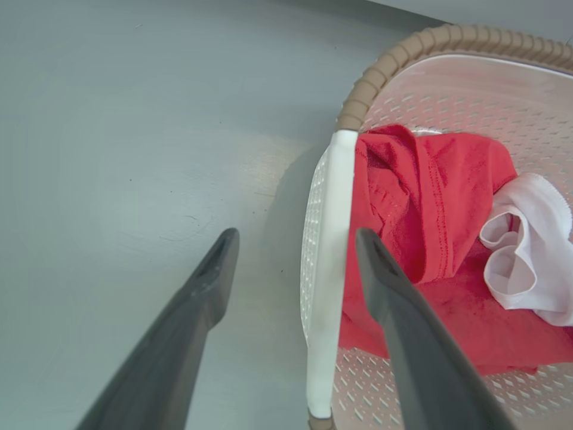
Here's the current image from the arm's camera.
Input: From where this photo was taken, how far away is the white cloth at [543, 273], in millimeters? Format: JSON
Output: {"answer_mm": 202}
